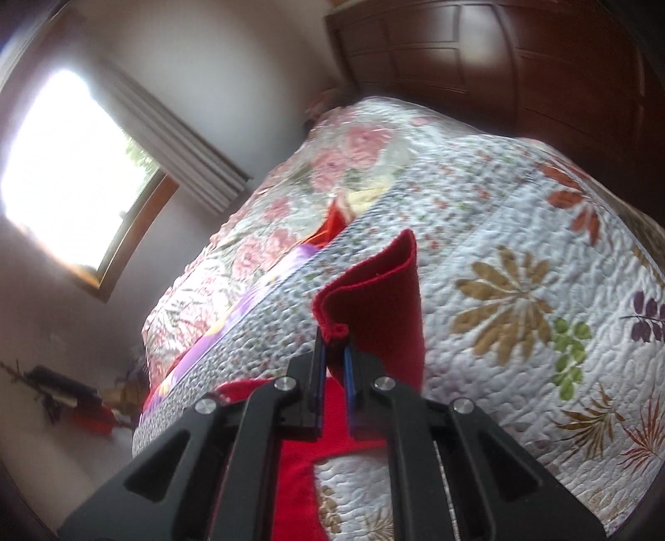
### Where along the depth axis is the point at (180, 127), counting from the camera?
approximately 115.1 centimeters

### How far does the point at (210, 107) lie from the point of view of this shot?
approximately 123.1 centimeters

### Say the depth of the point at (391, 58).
approximately 69.3 centimeters

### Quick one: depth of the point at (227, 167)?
approximately 145.8 centimeters

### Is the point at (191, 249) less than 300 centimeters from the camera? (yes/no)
yes

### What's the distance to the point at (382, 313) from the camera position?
approximately 12.6 centimeters

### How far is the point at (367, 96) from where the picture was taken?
approximately 102.2 centimeters

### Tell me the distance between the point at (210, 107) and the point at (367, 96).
approximately 99.8 centimeters

